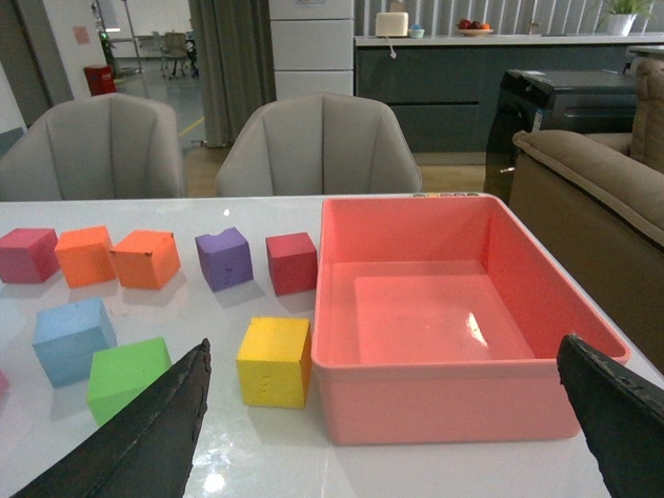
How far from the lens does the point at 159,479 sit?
0.076 m

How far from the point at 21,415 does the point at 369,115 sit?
868 millimetres

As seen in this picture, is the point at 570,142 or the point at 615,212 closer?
the point at 615,212

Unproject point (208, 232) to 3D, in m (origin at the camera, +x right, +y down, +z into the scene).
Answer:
(-0.219, -0.030, 0.746)

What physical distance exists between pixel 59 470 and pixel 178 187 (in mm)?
1002

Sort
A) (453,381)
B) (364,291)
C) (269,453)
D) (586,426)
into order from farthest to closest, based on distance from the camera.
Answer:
(364,291), (269,453), (453,381), (586,426)

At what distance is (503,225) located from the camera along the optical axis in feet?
1.828

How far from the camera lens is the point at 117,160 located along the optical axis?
42.10 inches

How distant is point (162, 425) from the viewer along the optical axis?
76mm

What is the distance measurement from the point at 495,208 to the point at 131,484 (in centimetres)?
59.1

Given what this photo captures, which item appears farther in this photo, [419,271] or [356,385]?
[419,271]

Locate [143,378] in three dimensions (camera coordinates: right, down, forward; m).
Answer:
(-0.162, 0.111, 0.356)

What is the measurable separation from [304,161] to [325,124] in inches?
4.10

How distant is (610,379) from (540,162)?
1.594 meters

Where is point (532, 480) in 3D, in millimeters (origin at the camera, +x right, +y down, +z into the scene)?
(166, 191, 339)

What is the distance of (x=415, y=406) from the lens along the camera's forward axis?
338mm

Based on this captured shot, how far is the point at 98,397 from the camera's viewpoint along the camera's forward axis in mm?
341

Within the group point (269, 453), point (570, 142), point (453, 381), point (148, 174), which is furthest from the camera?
point (570, 142)

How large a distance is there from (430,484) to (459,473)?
0.028 meters

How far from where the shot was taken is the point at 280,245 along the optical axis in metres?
0.566

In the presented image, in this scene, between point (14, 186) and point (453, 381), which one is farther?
point (14, 186)

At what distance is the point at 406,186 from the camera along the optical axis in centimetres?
96.0

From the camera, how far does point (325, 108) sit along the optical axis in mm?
1035
